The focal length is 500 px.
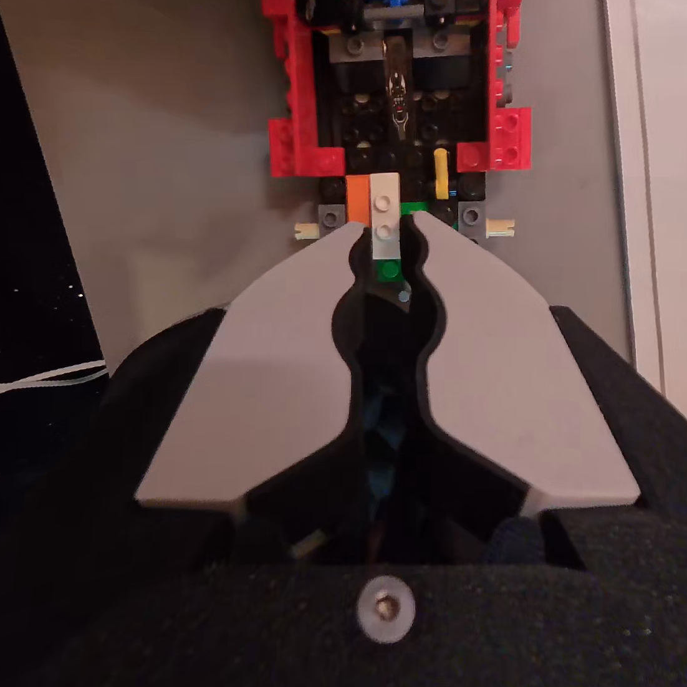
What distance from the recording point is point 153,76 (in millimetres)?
155

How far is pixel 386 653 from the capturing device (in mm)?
52

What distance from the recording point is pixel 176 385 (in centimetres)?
8.5

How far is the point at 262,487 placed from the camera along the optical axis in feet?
0.23

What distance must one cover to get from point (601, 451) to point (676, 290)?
10.0 centimetres

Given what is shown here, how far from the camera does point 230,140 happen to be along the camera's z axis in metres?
0.16

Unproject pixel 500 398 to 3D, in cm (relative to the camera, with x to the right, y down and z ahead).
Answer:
(2.4, 0.8, 7.7)

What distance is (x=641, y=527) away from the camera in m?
0.06

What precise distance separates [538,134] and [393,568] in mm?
126

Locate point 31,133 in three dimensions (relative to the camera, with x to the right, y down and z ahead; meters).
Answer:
(-0.106, -0.073, 0.174)

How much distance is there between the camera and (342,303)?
96 millimetres

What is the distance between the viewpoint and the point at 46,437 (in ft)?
0.78

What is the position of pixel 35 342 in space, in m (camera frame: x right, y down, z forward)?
(-0.114, -0.003, 0.204)

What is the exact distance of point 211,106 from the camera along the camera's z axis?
0.506 feet

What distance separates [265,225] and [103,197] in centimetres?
5.7
